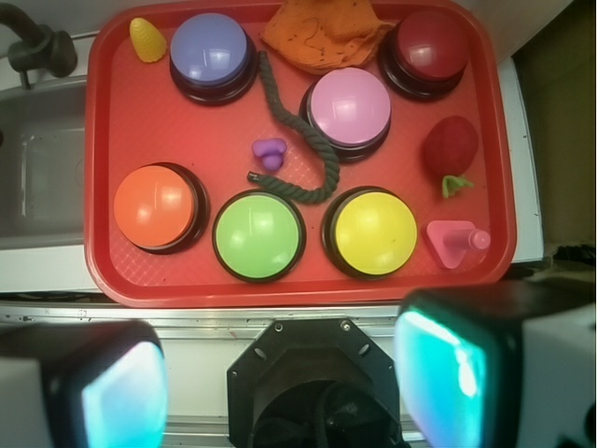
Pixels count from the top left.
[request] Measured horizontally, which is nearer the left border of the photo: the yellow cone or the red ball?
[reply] the yellow cone
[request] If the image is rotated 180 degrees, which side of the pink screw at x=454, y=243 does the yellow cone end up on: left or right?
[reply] right
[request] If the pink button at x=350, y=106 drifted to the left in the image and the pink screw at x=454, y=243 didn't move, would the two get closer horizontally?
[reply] no
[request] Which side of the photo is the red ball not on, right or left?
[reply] left
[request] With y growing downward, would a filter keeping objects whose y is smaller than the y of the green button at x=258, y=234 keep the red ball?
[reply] yes
